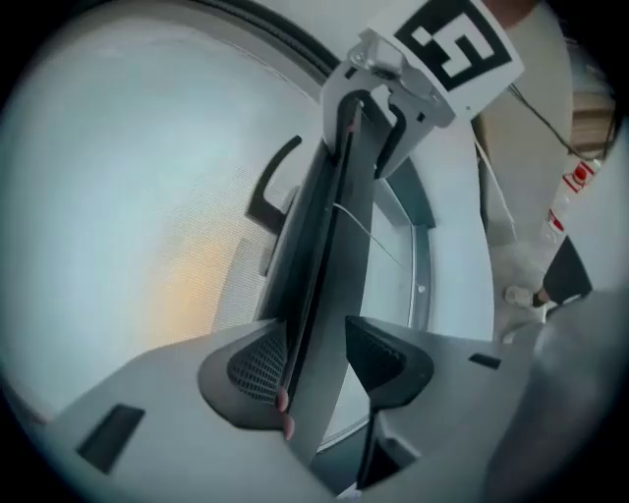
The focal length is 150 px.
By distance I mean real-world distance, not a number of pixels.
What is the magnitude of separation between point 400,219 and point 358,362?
2.432 ft

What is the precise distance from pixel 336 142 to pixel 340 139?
0.041 ft

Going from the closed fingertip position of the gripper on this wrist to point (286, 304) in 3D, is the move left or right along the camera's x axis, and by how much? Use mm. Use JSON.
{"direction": "left", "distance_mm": 28}

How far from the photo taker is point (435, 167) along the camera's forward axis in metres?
0.43

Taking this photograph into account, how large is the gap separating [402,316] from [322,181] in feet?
2.11

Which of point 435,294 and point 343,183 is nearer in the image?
point 343,183

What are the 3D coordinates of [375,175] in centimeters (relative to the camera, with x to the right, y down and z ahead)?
(7.7, -9.4, 17.0)

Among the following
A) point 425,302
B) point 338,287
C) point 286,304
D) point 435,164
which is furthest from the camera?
point 425,302

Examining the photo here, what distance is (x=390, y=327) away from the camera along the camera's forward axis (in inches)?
2.59

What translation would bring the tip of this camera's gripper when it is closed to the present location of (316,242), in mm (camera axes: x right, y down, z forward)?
(-7, -59, 7)

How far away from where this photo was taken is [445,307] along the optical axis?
0.51 m

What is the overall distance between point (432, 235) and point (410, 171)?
391 millimetres

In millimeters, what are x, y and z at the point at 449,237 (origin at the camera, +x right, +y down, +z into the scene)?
(683, -62, 604)

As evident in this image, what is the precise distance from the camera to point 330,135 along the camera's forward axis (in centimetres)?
14.4

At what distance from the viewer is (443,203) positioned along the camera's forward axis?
0.55 metres

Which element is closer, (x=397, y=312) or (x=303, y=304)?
(x=303, y=304)

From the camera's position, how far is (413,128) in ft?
0.34

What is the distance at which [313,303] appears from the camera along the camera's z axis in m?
0.11

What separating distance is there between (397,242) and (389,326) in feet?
2.10

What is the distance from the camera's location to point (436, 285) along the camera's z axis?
22.60 inches

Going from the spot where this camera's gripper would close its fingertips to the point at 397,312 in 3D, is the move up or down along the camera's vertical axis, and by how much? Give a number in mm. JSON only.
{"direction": "down", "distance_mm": 199}

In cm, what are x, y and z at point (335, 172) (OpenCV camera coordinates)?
(2.0, -7.7, 13.8)

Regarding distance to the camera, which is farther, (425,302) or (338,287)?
(425,302)

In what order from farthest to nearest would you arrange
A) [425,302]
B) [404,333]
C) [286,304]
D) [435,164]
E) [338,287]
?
[425,302]
[435,164]
[338,287]
[286,304]
[404,333]

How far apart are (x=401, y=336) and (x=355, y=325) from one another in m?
0.03

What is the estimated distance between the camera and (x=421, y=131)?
0.10 meters

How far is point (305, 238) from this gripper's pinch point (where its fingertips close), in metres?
0.06
